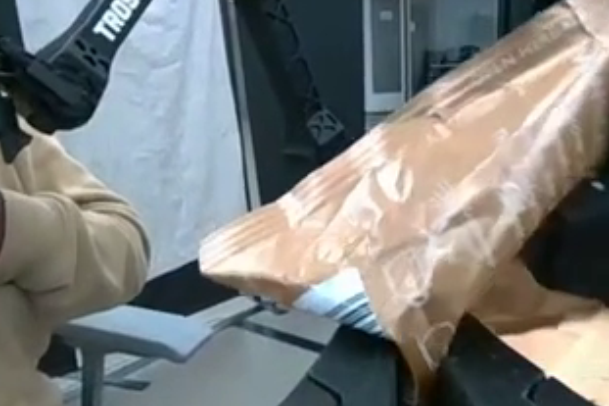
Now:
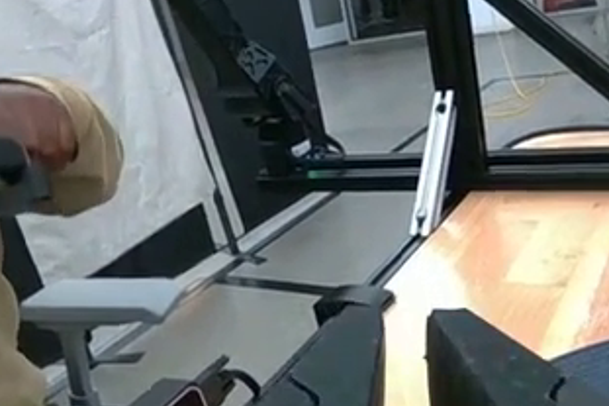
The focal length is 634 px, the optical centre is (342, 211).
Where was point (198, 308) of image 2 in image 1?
[212, 349]
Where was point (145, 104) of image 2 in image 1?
[200, 140]
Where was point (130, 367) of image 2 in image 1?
[134, 394]
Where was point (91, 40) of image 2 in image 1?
[162, 72]
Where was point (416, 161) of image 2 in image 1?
hidden
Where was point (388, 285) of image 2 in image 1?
hidden
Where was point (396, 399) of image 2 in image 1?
out of view
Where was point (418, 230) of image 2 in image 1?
hidden
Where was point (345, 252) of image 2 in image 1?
hidden
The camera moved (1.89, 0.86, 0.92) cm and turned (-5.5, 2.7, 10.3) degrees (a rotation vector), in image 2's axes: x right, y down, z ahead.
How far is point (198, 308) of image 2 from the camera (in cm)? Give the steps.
Match in image 1: (212, 349)
Lens distortion: small
With the camera's turn undone = (212, 349) rotated by (5.5, -2.7, -10.3) degrees = (205, 311)
Parallax in x = 205 − 198 = 7 px, too small to triangulate
Depth ≈ 245.7 cm
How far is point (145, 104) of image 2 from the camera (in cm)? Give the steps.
Match in image 1: (200, 140)
Lens distortion: small
With the camera's turn undone = (200, 140) rotated by (5.5, -2.7, -10.3) degrees = (150, 107)
Parallax in x = 150 − 145 = 5 px, too small to triangulate
Depth ≈ 247.6 cm
